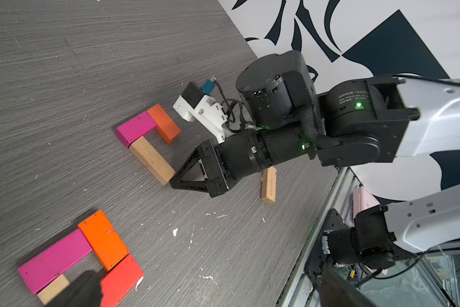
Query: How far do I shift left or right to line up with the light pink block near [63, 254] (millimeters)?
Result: Left: 149 mm
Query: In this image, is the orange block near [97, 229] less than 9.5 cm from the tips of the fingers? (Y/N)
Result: N
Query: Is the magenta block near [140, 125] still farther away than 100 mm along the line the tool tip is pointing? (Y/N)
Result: Y
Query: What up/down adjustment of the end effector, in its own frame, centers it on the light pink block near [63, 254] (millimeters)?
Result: Down: 108 mm
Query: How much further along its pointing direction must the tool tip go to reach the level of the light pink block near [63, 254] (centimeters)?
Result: ~10.8 cm
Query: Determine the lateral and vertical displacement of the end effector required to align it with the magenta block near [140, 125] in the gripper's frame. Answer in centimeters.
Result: Left: 10.0 cm; down: 3.4 cm
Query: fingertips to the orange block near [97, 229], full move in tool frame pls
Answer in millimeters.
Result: Left: 125 mm; down: 104 mm; forward: 139 mm
